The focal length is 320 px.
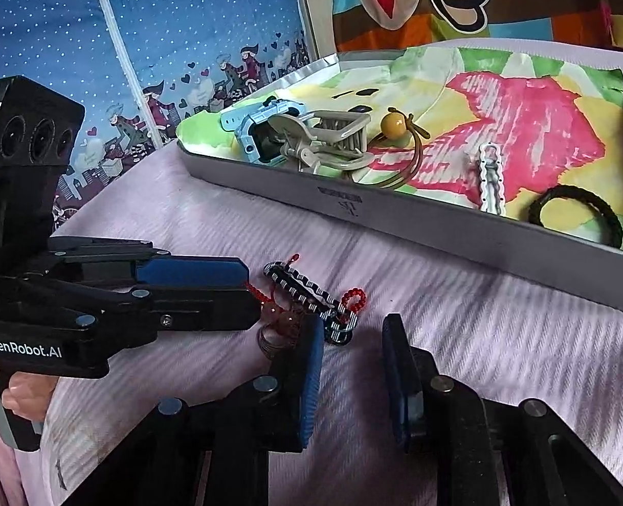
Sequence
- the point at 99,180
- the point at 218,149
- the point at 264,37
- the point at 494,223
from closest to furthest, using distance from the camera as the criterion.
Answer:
1. the point at 494,223
2. the point at 218,149
3. the point at 99,180
4. the point at 264,37

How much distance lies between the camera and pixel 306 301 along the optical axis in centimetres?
13.7

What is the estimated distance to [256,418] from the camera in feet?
0.219

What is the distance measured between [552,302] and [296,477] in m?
0.112

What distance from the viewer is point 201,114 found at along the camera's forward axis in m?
0.258

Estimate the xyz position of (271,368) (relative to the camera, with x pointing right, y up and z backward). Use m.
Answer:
(-0.012, -0.033, -0.087)

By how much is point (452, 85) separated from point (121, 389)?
1.120 ft

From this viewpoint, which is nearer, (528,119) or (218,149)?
(528,119)

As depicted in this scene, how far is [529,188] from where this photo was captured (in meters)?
0.139

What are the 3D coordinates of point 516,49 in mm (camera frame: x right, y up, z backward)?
(279, 289, -302)

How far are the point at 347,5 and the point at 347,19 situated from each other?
0.073m

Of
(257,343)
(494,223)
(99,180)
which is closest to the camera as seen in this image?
(494,223)

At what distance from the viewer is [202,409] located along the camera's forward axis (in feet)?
0.236

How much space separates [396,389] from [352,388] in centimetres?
2.6

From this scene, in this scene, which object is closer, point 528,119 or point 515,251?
point 515,251

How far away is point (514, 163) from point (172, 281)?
202 mm

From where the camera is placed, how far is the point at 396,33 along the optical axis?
102.1 cm

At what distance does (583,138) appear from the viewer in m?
0.153

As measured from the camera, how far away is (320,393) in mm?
101

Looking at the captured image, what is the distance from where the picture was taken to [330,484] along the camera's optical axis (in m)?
0.075

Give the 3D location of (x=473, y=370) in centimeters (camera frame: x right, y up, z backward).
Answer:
(5.5, -4.2, -9.3)

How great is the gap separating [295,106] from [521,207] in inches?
6.33
